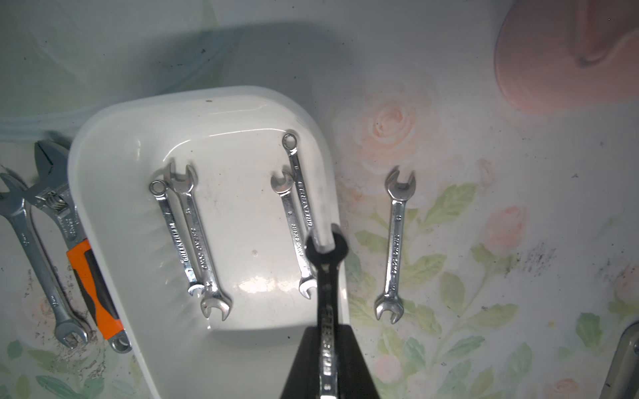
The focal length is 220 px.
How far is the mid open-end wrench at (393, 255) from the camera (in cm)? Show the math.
Physical span: about 12.4 cm
Edges: (388, 310), (400, 183)
Span in pixels = sqrt((400 - 388)^2 + (310 - 183)^2) = 128 px
Distance = focal length * physical span / span in pixels = 220 * 12.4 / 128 = 21.3 cm
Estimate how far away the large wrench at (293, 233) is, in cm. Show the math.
Physical span: about 11.5 cm
Edges: (282, 182), (309, 299)
Span in pixels = sqrt((309 - 282)^2 + (299 - 182)^2) = 120 px
Distance = focal length * physical span / span in pixels = 220 * 11.5 / 120 = 21.1 cm
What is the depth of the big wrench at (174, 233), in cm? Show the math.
Physical span: about 10.7 cm
Edges: (155, 180), (196, 290)
Span in pixels = sqrt((196 - 155)^2 + (290 - 180)^2) = 117 px
Distance = focal length * physical span / span in pixels = 220 * 10.7 / 117 = 20.1 cm
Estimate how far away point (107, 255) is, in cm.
15.6
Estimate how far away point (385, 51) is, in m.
0.184
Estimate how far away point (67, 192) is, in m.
0.206
